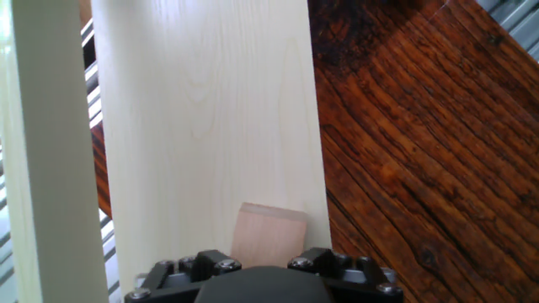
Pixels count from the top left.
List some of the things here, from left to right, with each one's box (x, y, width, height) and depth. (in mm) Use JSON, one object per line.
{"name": "light wooden board", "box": [92, 0, 239, 293], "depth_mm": 308}
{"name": "wooden block", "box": [231, 203, 76, 65], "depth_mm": 260}

